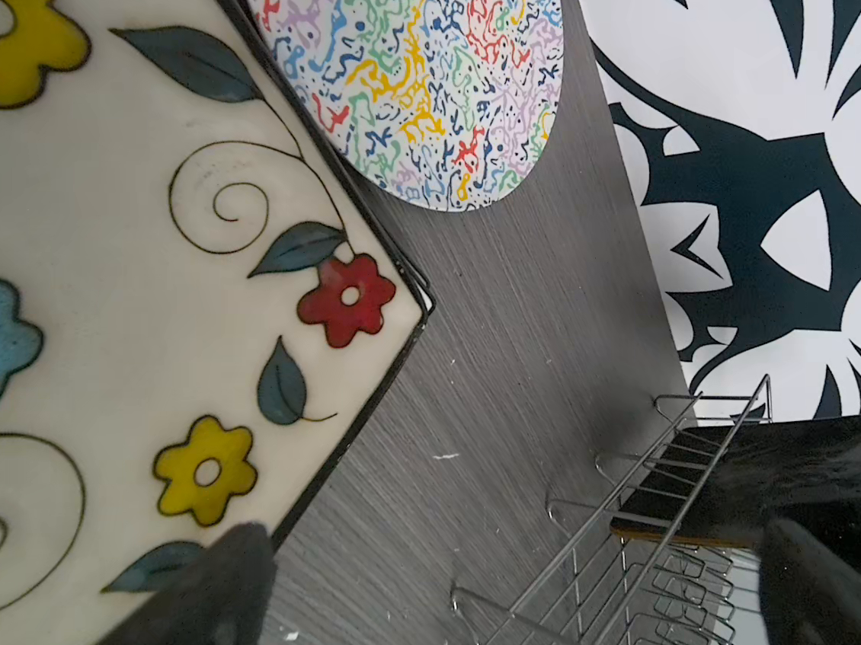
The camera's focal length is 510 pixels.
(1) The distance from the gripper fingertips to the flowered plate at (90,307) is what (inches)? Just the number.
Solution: 5.9
